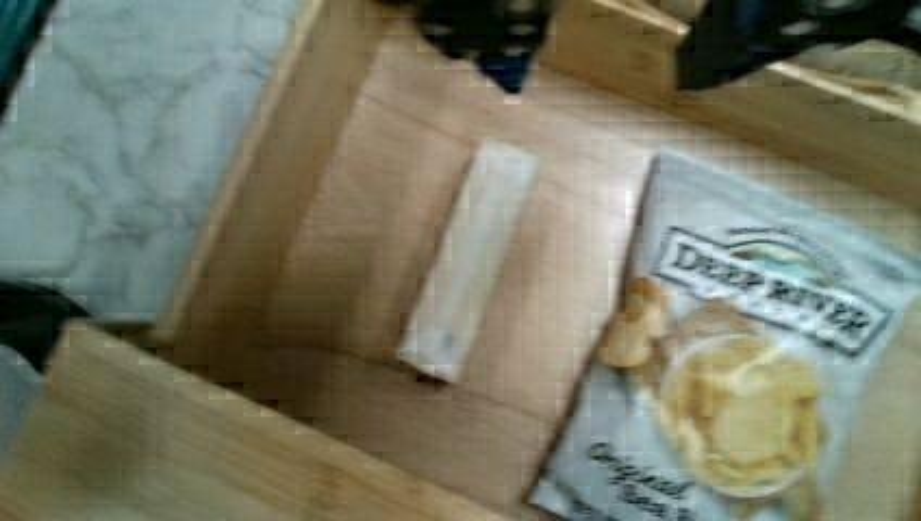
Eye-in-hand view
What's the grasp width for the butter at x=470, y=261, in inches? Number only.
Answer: 1.2
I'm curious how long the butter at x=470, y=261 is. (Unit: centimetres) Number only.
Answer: 11.7
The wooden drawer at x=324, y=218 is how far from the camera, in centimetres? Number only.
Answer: 35.8
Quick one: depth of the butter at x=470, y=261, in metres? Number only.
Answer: 0.319
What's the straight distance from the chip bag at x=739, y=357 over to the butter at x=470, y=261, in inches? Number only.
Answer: 5.0
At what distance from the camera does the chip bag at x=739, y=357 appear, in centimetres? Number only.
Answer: 29.6
